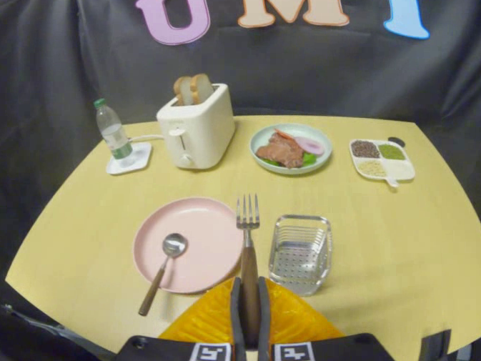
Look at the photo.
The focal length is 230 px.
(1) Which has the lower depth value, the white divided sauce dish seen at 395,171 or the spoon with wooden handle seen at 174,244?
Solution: The spoon with wooden handle.
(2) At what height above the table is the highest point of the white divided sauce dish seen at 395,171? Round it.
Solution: About 2 cm.
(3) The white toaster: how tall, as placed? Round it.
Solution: About 17 cm.
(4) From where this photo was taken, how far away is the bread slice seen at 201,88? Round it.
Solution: About 50 cm.
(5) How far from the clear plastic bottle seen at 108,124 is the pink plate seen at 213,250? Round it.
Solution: About 46 cm.
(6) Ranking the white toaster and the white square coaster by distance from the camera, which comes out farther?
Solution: The white square coaster.
